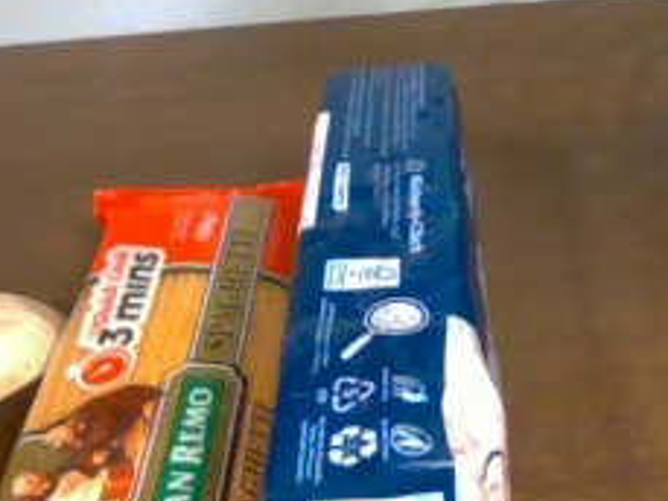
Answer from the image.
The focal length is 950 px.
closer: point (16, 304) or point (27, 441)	point (27, 441)
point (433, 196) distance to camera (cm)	30.2
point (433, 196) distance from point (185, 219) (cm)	12.4
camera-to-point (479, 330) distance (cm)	26.4
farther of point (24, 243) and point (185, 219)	point (24, 243)
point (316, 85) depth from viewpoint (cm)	54.9
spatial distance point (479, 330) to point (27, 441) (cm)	14.7
